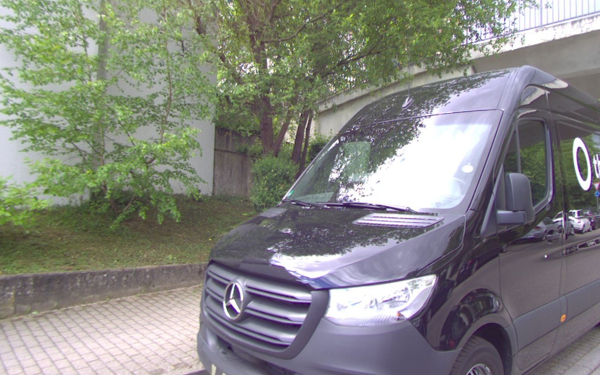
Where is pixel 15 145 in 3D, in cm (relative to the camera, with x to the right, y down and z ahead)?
(-499, -71, 719)

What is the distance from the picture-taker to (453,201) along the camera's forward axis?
2.47 metres

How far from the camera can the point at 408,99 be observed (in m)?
3.38

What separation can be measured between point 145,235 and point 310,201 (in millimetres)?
4675

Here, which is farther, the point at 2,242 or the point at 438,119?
the point at 2,242

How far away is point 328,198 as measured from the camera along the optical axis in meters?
2.96

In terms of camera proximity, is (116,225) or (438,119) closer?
(438,119)

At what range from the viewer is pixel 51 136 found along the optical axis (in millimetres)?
6060

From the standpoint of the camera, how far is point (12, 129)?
279 inches

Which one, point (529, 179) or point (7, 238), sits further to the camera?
point (7, 238)

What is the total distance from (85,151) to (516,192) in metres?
6.34

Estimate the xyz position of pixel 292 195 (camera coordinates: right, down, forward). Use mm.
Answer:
(-59, 65, 3595)

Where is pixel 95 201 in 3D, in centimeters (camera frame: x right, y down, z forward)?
(-403, 27, 806)

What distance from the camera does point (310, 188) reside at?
3464mm

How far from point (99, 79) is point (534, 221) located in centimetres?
541

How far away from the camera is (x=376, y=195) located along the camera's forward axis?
110 inches

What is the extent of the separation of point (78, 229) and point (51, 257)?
3.67 ft

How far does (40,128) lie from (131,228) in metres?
2.07

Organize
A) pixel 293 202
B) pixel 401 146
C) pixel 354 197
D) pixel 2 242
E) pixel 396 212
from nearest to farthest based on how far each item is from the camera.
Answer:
pixel 396 212 → pixel 354 197 → pixel 293 202 → pixel 401 146 → pixel 2 242

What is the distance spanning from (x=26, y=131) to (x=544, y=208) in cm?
652

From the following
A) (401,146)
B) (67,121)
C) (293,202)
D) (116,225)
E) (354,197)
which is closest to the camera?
(354,197)

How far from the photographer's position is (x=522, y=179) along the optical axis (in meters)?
2.46

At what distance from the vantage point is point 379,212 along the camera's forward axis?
8.15 feet
